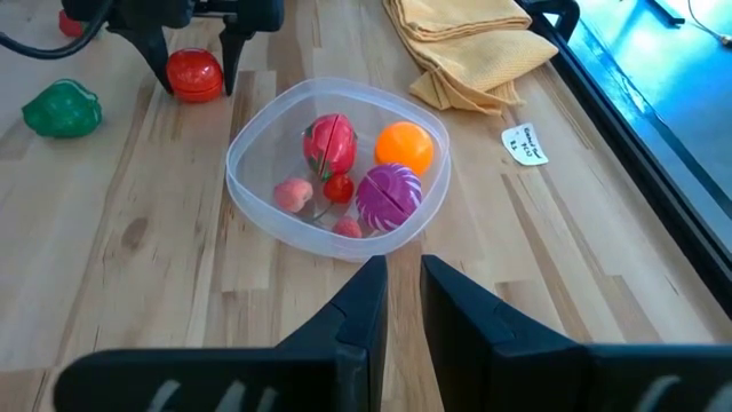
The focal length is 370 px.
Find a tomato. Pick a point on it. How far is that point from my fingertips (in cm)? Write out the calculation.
Where the fingertips would meet: pixel (408, 272), depth ≈ 10.9 cm
Tomato: pixel (196, 73), depth ≈ 38.0 cm
Ahead = object depth − fingertip depth = 38.0 − 10.9 = 27.1 cm
Right of the fingertips ≈ -19.3 cm
Down from the fingertips ≈ -15.8 cm
Total distance = √(ahead² + right² + down²) = √(27.1² + (-19.3)² + (-15.8)²) = 36.8 cm
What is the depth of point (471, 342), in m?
0.065
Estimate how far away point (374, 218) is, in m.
0.296
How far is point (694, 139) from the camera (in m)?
2.100
